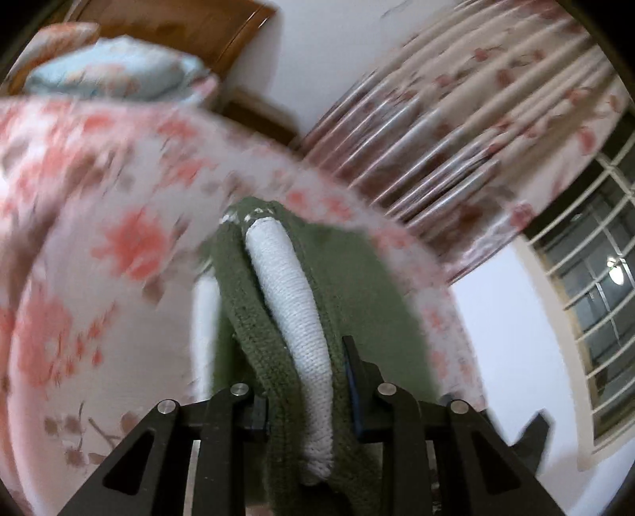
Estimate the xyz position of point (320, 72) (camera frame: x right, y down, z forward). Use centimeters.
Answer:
(4.8, -135.7, 119.4)

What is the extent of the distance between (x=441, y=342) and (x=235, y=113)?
1430 mm

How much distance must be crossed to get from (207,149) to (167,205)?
13.5cm

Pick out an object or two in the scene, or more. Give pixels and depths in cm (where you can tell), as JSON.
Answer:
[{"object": "barred window", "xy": [587, 286]}, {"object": "bed", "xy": [79, 238]}, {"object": "pale blue pillow", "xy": [116, 75]}, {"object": "green knitted garment", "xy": [357, 302], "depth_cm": 20.1}]

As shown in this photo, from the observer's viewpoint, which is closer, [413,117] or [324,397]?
[324,397]

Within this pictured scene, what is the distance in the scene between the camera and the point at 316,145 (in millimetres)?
1292

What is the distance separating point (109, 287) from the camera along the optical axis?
129mm

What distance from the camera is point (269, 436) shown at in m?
0.071

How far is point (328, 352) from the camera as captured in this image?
0.335 feet

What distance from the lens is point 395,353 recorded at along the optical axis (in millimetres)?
182

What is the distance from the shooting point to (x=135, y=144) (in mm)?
198

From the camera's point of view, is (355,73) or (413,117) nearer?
(413,117)

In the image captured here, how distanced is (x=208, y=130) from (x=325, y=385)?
1.262 feet

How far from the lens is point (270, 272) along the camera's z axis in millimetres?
126

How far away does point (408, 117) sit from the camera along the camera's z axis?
808 mm

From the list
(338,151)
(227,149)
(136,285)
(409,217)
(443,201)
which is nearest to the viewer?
(136,285)

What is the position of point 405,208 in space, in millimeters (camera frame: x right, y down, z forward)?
(292, -217, 715)

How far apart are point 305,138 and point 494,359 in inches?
61.48
